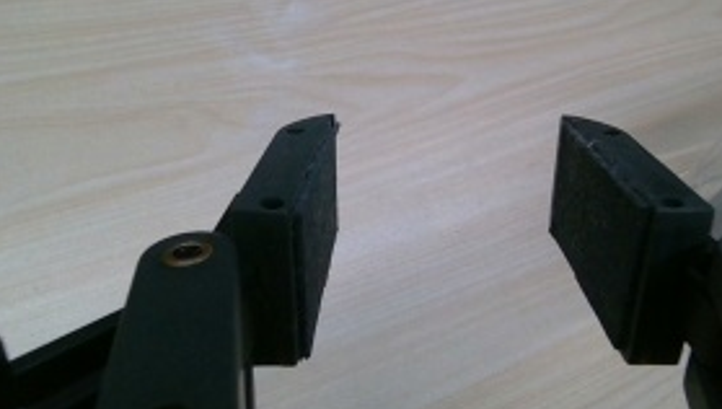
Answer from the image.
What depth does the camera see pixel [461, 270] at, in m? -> 0.216 meters
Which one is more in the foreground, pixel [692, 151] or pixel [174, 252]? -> pixel [174, 252]
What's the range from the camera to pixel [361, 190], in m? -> 0.232 meters
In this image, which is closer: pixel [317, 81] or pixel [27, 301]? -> pixel [27, 301]
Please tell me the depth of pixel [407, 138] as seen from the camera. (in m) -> 0.250 meters
